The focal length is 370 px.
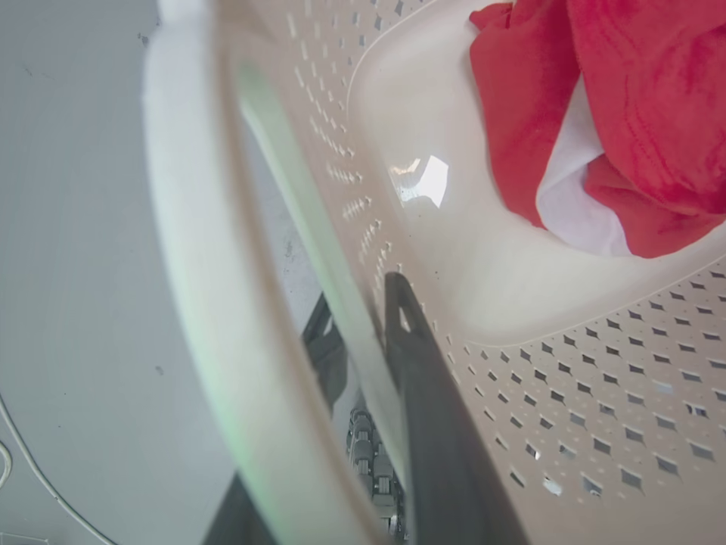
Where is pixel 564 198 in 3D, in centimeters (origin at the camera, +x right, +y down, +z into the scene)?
(12.0, -4.4, 21.3)

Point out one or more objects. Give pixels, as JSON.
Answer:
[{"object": "white loop handle", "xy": [197, 303]}]

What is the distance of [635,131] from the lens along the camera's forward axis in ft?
0.559

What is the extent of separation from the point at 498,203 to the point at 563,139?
5.9 centimetres

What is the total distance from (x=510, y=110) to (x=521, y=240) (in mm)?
83

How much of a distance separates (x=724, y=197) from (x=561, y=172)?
0.084 m

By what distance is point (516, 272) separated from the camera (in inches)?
9.66

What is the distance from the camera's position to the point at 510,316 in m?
0.251

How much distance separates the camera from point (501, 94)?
0.209m

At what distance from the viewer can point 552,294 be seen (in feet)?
0.800

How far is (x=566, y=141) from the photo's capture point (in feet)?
0.634

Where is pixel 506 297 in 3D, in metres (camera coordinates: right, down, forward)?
(0.098, 0.017, 0.250)

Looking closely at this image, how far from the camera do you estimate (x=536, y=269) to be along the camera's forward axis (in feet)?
0.796

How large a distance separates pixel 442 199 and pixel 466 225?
0.024 meters

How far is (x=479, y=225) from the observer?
0.247 meters
